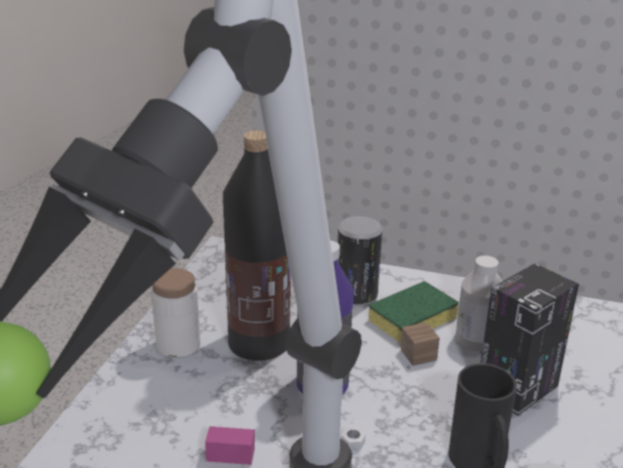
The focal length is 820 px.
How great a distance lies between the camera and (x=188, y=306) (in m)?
1.089

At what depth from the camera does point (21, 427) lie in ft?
7.252

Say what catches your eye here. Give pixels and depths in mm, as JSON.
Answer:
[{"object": "can", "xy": [360, 256], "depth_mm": 1202}, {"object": "nut", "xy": [356, 435], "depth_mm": 992}, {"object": "jar", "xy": [176, 313], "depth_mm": 1085}, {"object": "box", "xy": [530, 331], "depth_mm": 975}]

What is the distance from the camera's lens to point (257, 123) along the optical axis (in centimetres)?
158.2

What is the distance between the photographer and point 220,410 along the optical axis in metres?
1.034

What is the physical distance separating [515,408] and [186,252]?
0.625 metres

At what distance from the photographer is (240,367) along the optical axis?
1112 millimetres

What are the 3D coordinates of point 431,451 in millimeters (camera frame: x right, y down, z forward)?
(142, 258, 977)

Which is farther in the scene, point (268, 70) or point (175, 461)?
point (175, 461)

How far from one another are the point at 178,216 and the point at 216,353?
2.087 feet

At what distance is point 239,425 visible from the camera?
39.80 inches

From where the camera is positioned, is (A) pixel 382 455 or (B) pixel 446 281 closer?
(A) pixel 382 455

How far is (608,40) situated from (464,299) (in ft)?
1.722

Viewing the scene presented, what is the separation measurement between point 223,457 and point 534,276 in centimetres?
43.7

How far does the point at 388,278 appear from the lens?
1.318m

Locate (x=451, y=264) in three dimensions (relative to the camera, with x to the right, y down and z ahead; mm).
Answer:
(271, 60, 1603)

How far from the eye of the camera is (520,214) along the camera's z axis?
151.4 cm

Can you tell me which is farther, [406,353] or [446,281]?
[446,281]
